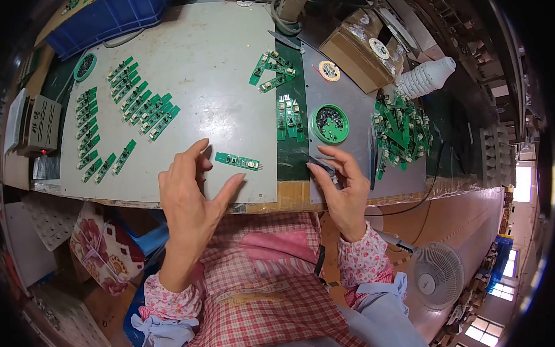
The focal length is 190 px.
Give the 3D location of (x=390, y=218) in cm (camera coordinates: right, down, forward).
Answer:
(105.3, 41.2, 147.7)

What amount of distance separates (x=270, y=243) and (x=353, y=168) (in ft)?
0.87

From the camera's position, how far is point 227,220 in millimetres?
432

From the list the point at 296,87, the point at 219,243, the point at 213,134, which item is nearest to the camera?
the point at 213,134

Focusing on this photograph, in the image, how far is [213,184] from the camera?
256mm

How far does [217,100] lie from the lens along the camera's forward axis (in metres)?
0.26

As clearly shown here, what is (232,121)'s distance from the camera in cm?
26.2

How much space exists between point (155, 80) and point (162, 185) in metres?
0.18

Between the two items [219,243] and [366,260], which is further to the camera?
[219,243]

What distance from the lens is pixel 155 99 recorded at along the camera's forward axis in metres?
0.23

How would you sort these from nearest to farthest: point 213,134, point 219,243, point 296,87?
point 213,134
point 296,87
point 219,243

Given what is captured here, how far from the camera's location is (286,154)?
0.29 m

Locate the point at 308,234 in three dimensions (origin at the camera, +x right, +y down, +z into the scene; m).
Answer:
(0.082, 0.160, 0.470)

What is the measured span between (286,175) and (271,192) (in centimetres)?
3.6

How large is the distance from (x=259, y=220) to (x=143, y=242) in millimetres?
455

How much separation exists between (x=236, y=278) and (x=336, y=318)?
0.718 feet

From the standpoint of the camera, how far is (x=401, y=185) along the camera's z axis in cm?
35.4

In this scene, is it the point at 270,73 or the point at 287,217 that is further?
the point at 287,217

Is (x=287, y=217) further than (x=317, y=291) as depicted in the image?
Yes

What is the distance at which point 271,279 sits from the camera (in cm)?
30.8

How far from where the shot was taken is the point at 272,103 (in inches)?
10.84

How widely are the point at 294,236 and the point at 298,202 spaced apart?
0.672 feet

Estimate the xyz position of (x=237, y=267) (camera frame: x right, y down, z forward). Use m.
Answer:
(-0.082, 0.199, 0.354)
